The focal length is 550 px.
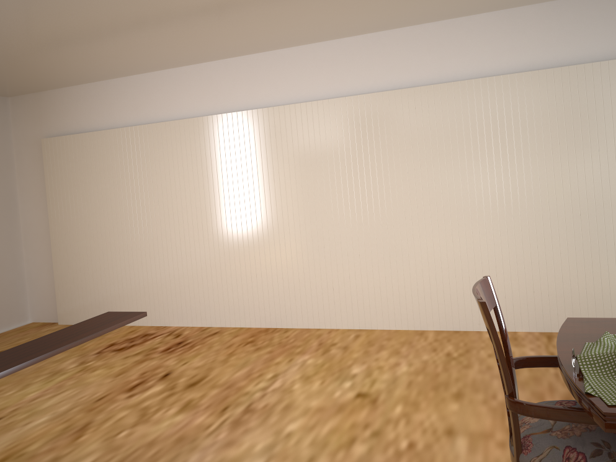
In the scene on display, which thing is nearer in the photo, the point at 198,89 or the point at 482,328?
the point at 482,328

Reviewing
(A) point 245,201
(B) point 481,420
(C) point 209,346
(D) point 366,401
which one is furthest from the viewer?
(A) point 245,201

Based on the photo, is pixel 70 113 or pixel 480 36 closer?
pixel 480 36

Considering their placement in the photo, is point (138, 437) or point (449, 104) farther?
point (449, 104)

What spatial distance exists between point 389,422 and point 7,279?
4.60 meters

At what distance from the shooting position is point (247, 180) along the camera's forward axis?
4883 millimetres

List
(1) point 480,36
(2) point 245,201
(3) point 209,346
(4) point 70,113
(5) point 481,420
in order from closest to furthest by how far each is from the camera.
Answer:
(5) point 481,420 < (1) point 480,36 < (3) point 209,346 < (2) point 245,201 < (4) point 70,113

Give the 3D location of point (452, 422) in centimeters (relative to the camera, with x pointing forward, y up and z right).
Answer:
(288, -97, 73)

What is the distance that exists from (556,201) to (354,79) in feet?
6.05

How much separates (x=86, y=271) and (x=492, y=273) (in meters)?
3.92

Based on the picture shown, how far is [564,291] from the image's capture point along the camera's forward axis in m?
4.11

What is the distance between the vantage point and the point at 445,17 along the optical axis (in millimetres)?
4126

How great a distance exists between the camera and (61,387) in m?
3.90

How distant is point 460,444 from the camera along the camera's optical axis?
2.65 meters

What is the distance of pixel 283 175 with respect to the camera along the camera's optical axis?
4760mm

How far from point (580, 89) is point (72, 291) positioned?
16.5ft

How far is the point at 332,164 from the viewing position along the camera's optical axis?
4594 mm

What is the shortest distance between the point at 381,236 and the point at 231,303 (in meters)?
1.55

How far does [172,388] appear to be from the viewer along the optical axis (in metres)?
3.70

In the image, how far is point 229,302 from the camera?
5.09 m

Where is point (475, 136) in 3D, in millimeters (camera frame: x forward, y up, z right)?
(4176, 724, 1288)

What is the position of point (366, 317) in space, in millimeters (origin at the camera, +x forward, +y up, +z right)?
(4654, -720, 486)

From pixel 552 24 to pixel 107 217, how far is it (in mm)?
4325
